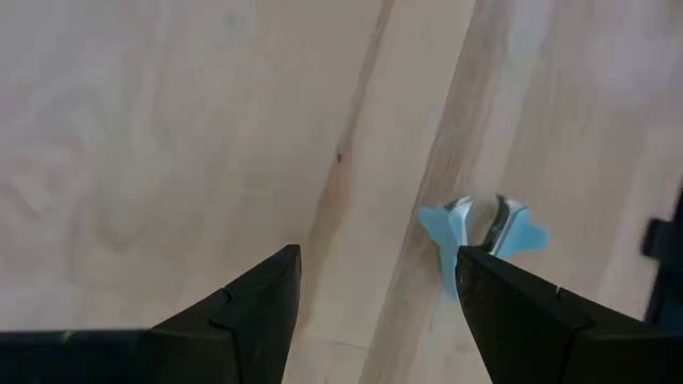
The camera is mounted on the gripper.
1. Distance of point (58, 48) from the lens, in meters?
That's 0.134 meters.
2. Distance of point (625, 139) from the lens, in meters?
That's 0.220 meters.
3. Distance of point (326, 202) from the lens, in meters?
That's 0.167 meters.
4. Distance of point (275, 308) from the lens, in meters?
That's 0.079 meters.
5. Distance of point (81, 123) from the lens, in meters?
That's 0.137 meters.
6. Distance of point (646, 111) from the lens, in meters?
That's 0.224 meters.
